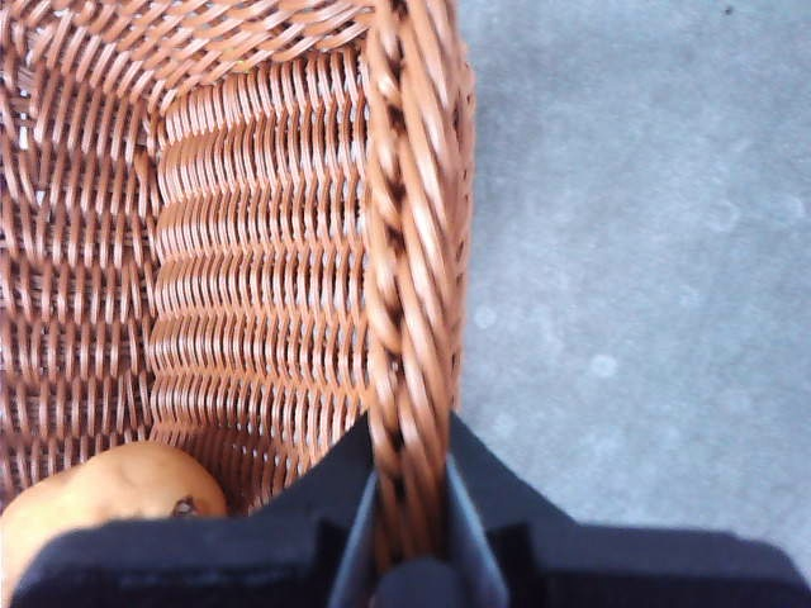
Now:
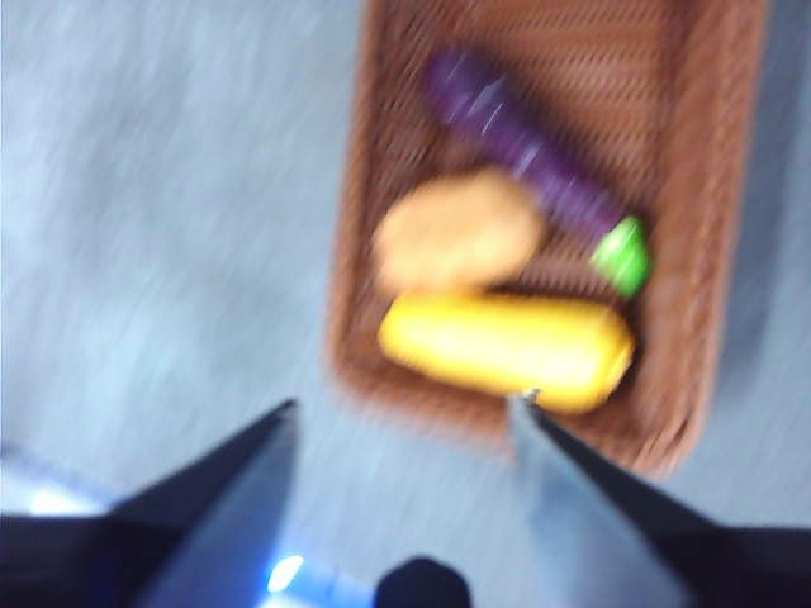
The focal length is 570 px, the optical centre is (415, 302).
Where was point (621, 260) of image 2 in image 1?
out of view
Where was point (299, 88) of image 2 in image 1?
hidden
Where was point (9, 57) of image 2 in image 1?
out of view
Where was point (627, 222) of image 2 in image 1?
out of view
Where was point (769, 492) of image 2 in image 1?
out of view
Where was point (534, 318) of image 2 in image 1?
out of view
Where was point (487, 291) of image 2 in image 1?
out of view
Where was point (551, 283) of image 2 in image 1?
out of view
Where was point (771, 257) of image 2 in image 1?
out of view
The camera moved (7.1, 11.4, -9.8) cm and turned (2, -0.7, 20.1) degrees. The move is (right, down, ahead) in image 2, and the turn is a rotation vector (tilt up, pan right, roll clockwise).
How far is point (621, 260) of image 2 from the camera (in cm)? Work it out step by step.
Match in image 1: out of view, so can't triangulate
Depth by eye ≈ 28.1 cm
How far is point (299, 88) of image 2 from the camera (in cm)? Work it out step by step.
Match in image 1: hidden, so can't triangulate
Depth by eye ≈ 41.4 cm
